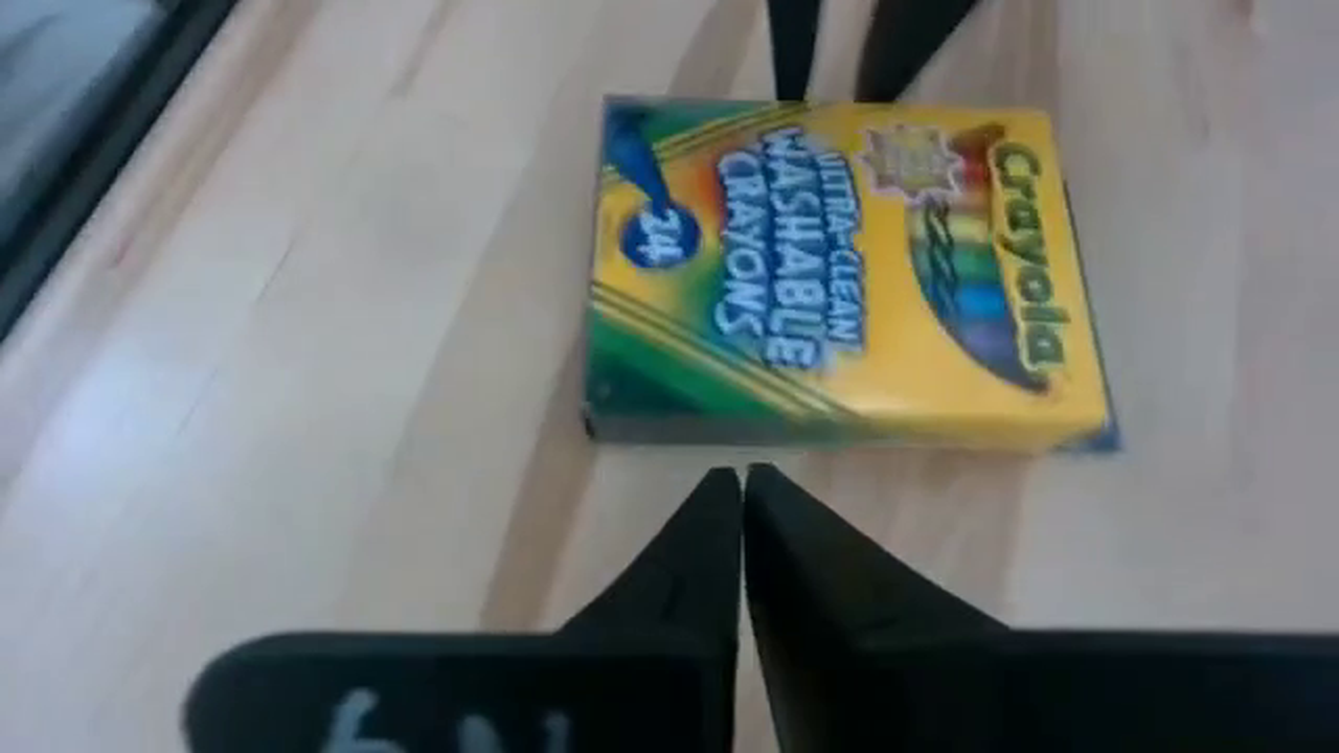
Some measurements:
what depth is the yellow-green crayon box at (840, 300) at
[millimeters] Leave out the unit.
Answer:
125
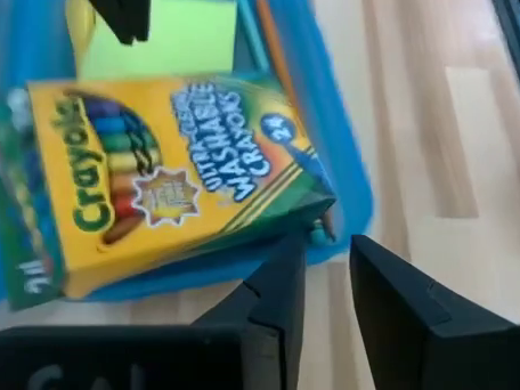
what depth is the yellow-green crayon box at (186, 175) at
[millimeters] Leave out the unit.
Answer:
125
